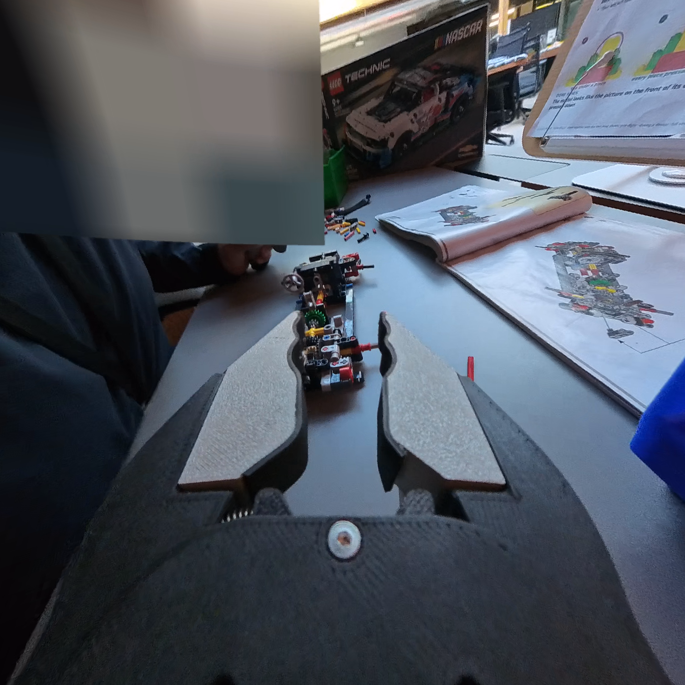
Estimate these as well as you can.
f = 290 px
nearer the camera? the spot at (155, 332) or the black cardboard box seen at (407, 100)
spot at (155, 332)
Need depth of the spot at (368, 599) from the camera. (in cm) Digits only.
4.3
How far is the spot at (500, 416) from where the picture was taken? (in cm) Digits only.
7.9
What distance is the spot at (411, 247) from the camera at? (in cm) Digits only.
42.3
closer to camera: the spot at (399, 335) or the spot at (233, 507)?
spot at (233, 507)
Give me the depth of the spot at (615, 211). (in cm) Digits only.
34.8
